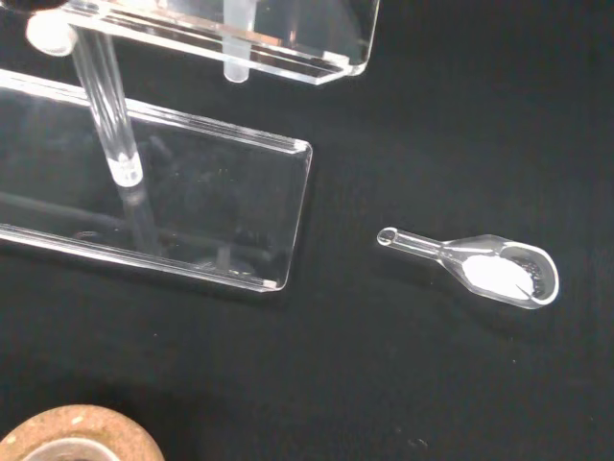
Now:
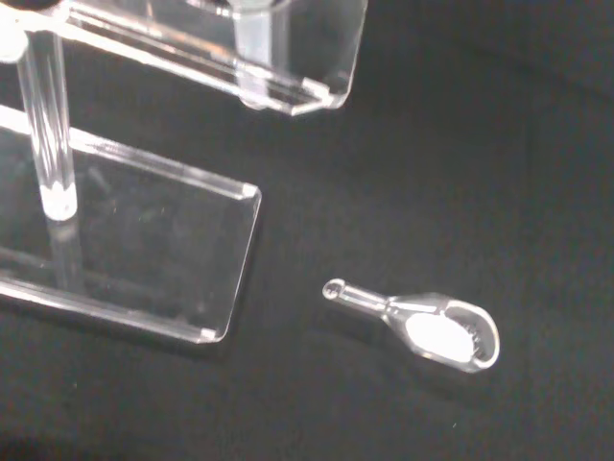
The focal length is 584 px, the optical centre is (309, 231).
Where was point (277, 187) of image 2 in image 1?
[328, 139]
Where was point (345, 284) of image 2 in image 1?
[398, 231]
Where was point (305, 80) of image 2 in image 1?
[325, 52]
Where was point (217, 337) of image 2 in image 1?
[278, 287]
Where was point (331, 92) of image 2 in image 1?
[350, 62]
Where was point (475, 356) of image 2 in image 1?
[534, 294]
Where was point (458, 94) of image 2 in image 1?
[514, 24]
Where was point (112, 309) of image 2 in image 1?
[182, 266]
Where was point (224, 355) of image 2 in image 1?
[286, 303]
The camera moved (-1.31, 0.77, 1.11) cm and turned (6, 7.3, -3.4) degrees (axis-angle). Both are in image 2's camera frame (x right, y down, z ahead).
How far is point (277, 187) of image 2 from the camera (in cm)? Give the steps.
Same point in image 1: (328, 139)
Lens distortion: small
With the camera's turn undone = (328, 139) rotated by (-6, -7.3, 3.4) degrees = (257, 200)
Shift in x = 257 − 277 = -20 px
Pixels from centre = 257 − 309 = -52 px
Depth = (focal length × move right − pixels from centre × move ahead) / shift = (584 × (-1.31) − (-52) × 1.11) / (-20) = (-765.04 − (-57.72)) / (-20) = -707.32 / (-20) = 35.4 cm
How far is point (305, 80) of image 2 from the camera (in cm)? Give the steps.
Same point in image 1: (325, 52)
Lens distortion: small
With the camera's turn undone = (325, 52) rotated by (-6, -7.3, 3.4) degrees = (260, 116)
Shift in x = 260 − 305 = -45 px
Pixels from centre = 260 − 309 = -49 px
Depth = (focal length × move right − pixels from centre × move ahead) / shift = (584 × (-1.31) − (-49) × 1.11) / (-45) = (-765.04 − (-54.39)) / (-45) = -710.65 / (-45) = 15.8 cm
